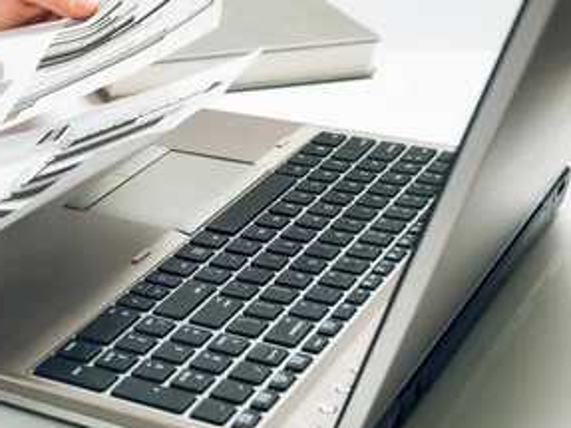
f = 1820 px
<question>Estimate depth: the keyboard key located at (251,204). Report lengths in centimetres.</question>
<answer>95.1 centimeters.</answer>
